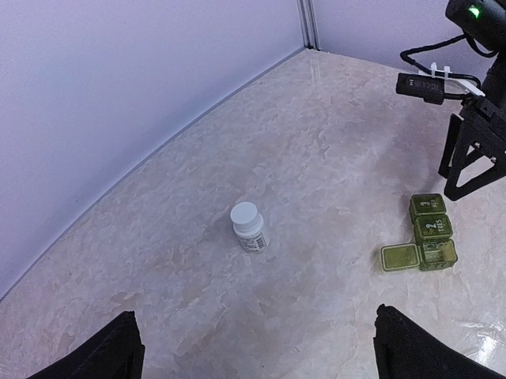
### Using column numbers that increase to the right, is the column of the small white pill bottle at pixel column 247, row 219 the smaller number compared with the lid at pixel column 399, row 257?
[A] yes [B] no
A

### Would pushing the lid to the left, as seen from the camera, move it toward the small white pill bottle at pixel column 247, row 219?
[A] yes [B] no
A

